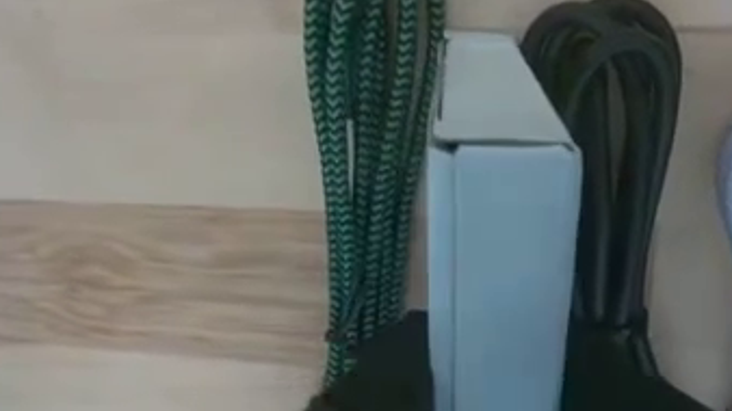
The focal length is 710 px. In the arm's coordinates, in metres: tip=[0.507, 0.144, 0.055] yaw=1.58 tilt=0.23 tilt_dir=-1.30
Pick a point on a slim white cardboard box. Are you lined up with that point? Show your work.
Slim white cardboard box: pixel (497, 267)
Going straight down, the gripper lands at: (485, 335)
Error right in the picture ~ 0.004 m
Error up in the picture ~ 0.027 m
Picture right, in the arm's axes = (cos(yaw), sin(yaw)) = (cos(1.58), sin(1.58)) = (-0.009, 1.000)
Picture up, in the arm's axes = (-sin(yaw), cos(yaw)) = (-1.000, -0.009)
Move = error right * picture right + error up * picture up = 0.004 * (-0.009, 1.000) + 0.027 * (-1.000, -0.009) = (-0.027, 0.004) m
Goal = tip + move = (0.507, 0.144) + (-0.027, 0.004) = (0.480, 0.148) m
Distance to move = sqrt((-0.027)**2 + 0.004**2) = 0.027 m
Lined up (within 0.02 m)? 0.027 >= 0.02, so no
